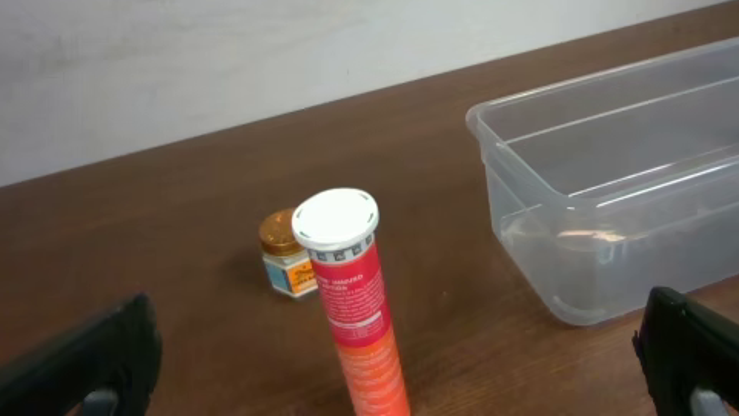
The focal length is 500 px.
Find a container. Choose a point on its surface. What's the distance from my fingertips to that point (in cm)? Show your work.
Where the fingertips would meet: pixel (398, 317), depth ~ 9.5 cm
Container: pixel (670, 214), depth ~ 25.1 cm
Forward = object depth - fingertip depth = 25.1 - 9.5 = 15.6 cm
Right of the fingertips ~ 13.6 cm
Down from the fingertips ~ 0.3 cm
Total distance = sqrt(forward**2 + right**2 + down**2) = sqrt(15.6**2 + 13.6**2 + 0.3**2) = 20.7 cm
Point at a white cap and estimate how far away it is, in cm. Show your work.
Position in the image: (335, 217)
Opposite edges: (294, 229), (376, 209)
Size in the image = sqrt((376 - 294)**2 + (229 - 209)**2) = 84 px
Real size ~ 3.1 cm
Distance = focal length * real size / size in the image = 500 * 3.1 / 84 = 18.5 cm
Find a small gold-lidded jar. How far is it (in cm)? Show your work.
Position in the image: (284, 254)
Opposite edges: (271, 215), (298, 297)
Size in the image = sqrt((298 - 271)**2 + (297 - 215)**2) = 86 px
Real size ~ 5.9 cm
Distance = focal length * real size / size in the image = 500 * 5.9 / 86 = 34.3 cm
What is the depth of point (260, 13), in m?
0.571
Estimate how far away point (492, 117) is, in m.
0.329
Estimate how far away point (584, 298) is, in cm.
27.6
